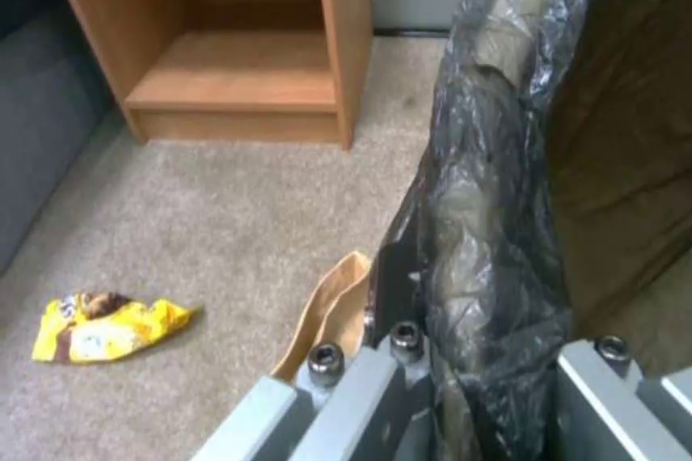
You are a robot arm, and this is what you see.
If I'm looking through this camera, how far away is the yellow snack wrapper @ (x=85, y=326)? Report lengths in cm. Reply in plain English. The range from the camera to the yellow snack wrapper @ (x=85, y=326) is 46.8cm.
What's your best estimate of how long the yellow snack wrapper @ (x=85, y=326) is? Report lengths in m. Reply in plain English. The estimate for the length of the yellow snack wrapper @ (x=85, y=326) is 0.164m.
